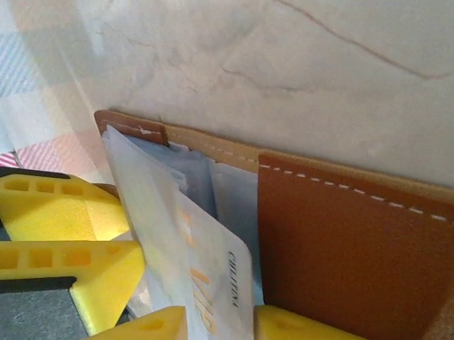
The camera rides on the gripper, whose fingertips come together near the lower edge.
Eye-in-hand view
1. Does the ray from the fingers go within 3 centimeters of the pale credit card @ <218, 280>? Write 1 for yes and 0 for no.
1
